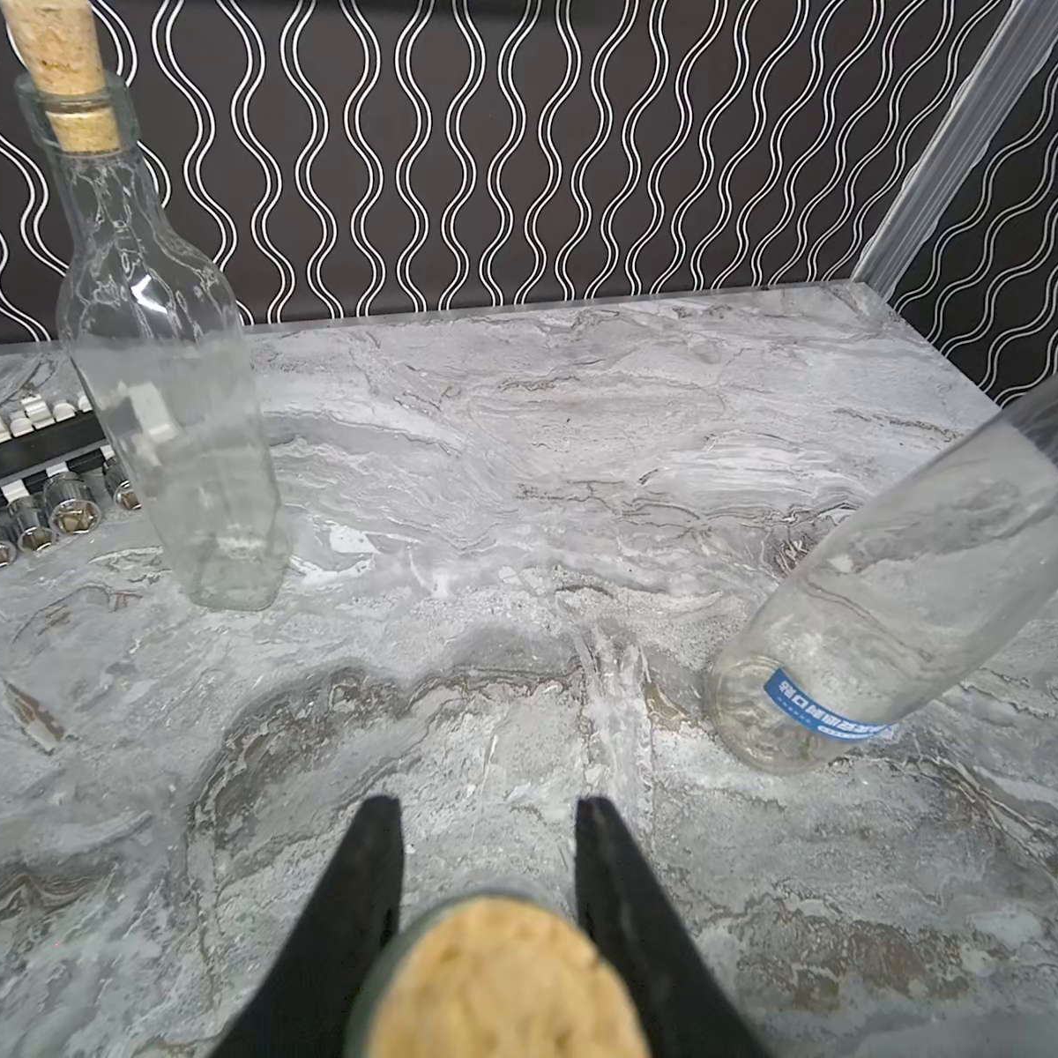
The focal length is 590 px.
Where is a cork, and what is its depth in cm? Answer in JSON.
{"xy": [55, 34], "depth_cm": 16.8}
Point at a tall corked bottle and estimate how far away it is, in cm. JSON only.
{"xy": [149, 317], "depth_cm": 22.1}
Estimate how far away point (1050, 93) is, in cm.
57.1
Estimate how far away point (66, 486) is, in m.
0.376
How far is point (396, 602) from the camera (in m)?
0.378
